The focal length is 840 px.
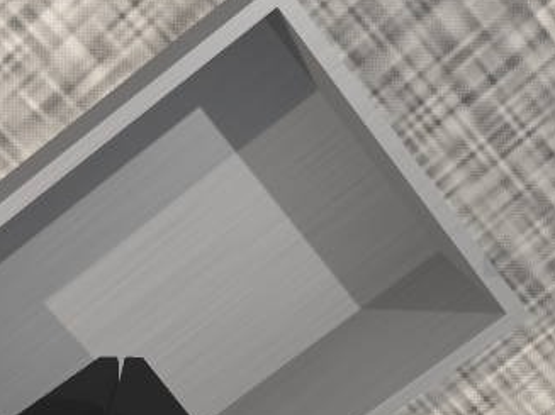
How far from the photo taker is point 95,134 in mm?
184

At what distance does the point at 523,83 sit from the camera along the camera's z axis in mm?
250

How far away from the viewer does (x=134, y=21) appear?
0.748 feet

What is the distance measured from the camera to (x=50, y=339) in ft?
0.81

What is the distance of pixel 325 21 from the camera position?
23.6 cm

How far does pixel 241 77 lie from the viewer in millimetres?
234

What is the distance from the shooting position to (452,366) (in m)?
0.21

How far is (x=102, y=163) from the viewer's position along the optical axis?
0.768 feet

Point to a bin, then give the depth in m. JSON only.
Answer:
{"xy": [173, 270], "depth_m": 0.246}
